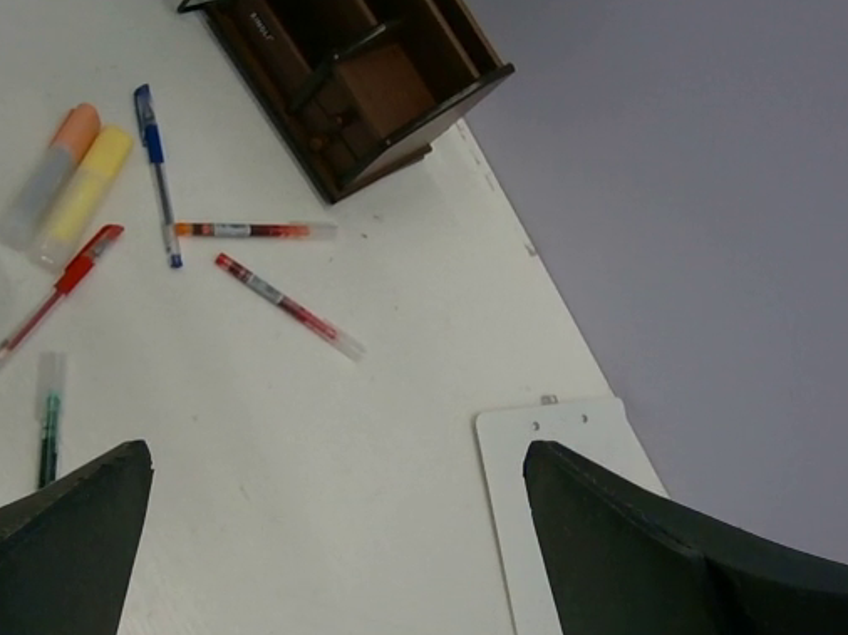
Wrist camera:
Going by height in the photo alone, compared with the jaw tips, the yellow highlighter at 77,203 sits higher.
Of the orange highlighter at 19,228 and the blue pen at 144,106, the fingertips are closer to the orange highlighter.
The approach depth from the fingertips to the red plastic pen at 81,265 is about 10.1 in.
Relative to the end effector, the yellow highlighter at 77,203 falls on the left.
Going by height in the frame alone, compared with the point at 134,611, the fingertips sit higher.
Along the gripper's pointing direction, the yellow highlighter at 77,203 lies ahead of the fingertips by 11.5 in.
